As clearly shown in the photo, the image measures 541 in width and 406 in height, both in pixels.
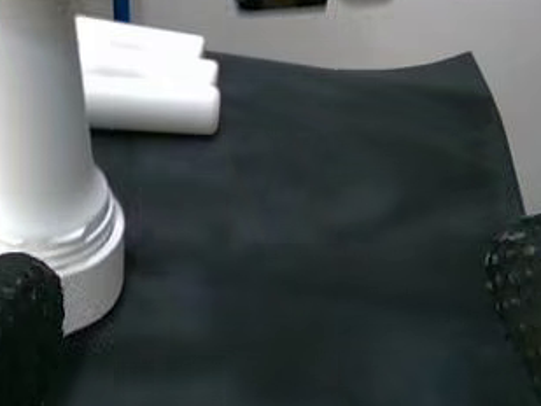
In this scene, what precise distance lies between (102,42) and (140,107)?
0.064 metres

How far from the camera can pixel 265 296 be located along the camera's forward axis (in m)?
0.325

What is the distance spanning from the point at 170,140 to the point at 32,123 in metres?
0.164

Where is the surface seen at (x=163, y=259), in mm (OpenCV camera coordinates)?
(-52, 27, 337)

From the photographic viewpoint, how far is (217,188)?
38.2cm

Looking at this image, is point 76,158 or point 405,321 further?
point 405,321

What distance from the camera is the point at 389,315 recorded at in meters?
0.323

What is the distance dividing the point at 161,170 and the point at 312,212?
0.282 feet

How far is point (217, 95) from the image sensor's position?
0.416 meters

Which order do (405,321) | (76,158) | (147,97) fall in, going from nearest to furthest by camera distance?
(76,158)
(405,321)
(147,97)

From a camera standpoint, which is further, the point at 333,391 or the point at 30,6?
the point at 333,391

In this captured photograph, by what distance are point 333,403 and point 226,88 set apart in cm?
24.2

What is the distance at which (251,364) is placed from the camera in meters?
0.296

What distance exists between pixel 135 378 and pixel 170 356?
0.018 m

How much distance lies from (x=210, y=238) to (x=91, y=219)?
81 millimetres

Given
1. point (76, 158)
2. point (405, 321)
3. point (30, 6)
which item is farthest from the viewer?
point (405, 321)

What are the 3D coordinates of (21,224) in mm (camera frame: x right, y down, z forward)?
(-97, 8, 272)

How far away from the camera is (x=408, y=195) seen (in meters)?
0.392

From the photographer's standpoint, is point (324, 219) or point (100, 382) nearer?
point (100, 382)

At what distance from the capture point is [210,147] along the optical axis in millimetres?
410

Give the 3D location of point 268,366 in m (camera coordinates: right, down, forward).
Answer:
(-0.002, 0.068, 0.296)

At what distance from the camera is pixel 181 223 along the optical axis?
0.358m

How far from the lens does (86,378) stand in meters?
0.282
